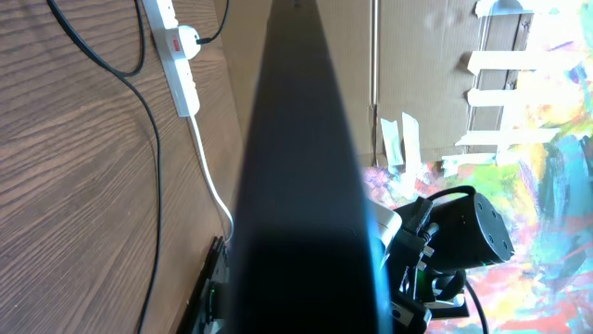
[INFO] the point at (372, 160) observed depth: 1.04 meters.
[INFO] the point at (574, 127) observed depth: 0.97 meters.
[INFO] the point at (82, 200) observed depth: 0.31 meters.
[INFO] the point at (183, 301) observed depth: 0.51 meters.
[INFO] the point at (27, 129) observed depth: 0.26 meters.
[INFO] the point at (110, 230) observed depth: 0.35 meters.
